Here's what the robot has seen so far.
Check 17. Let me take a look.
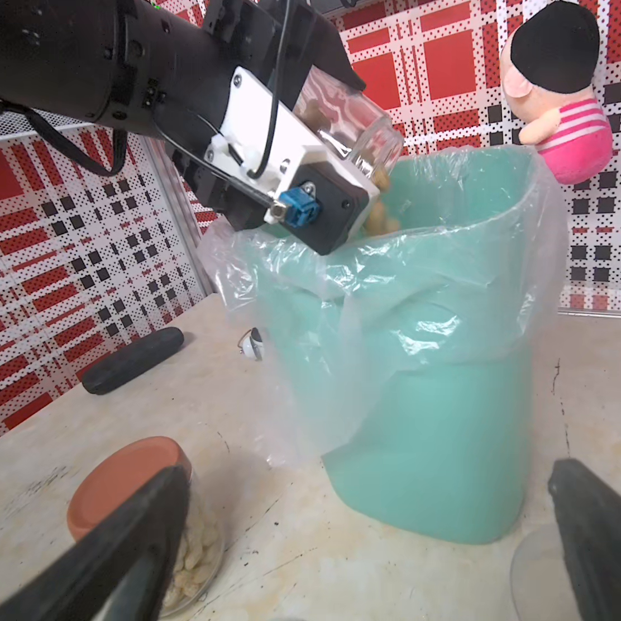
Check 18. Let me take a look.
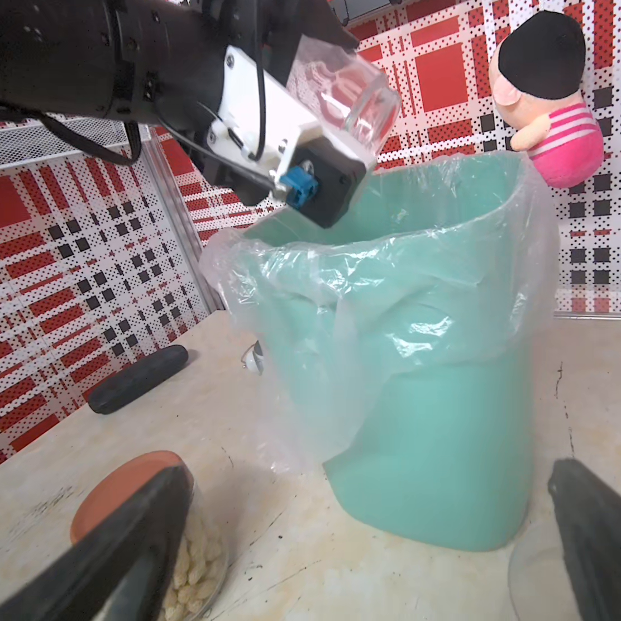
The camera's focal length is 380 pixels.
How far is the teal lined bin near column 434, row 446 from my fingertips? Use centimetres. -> about 17.1 cm
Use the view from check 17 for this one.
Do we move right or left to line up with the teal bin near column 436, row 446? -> right
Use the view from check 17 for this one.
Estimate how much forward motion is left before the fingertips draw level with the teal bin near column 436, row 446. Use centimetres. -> about 11.8 cm
